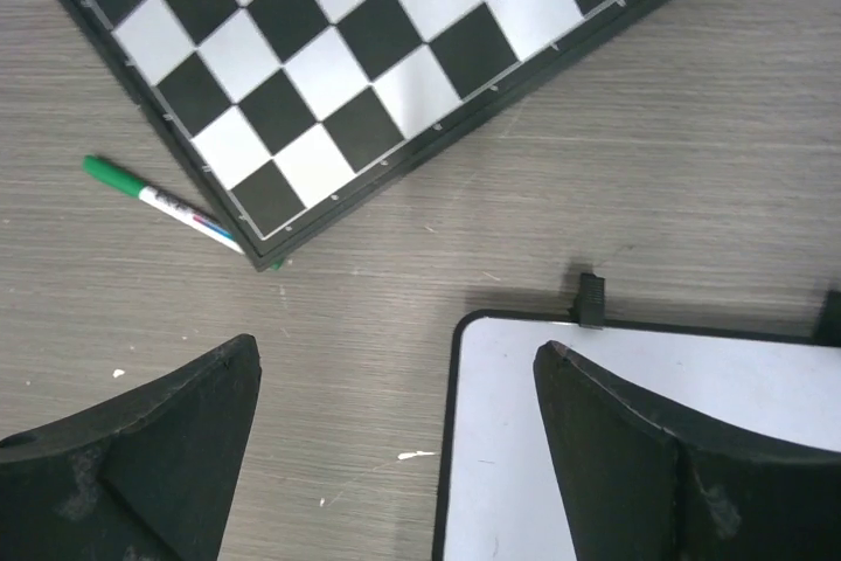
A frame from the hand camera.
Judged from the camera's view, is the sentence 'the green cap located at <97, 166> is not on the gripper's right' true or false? True
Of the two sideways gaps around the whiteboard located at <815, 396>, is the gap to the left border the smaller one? No
